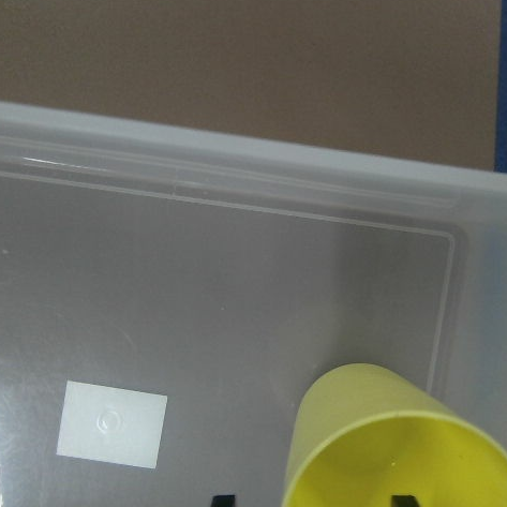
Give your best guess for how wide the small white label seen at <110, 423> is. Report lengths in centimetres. 4.4cm
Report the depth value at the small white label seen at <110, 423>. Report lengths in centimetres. 22.4cm
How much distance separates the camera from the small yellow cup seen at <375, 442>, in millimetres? 222mm
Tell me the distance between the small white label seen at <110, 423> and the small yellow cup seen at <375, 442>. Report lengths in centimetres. 11.9cm
